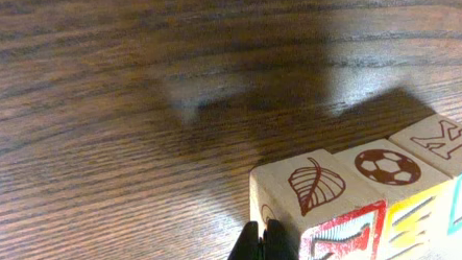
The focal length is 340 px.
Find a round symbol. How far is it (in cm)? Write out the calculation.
Position in the image: (386, 166)
Edges: (356, 159), (420, 175)
Span in the image = √((420 - 356)² + (175 - 159)²) = 66 px
Actual span ≈ 2.1 cm
Distance from the camera = focal length × actual span / span in the image = 340 × 2.1 / 66 = 10.8 cm
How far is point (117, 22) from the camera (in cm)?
7.5
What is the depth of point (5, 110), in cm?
7.1
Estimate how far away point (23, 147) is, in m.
0.076
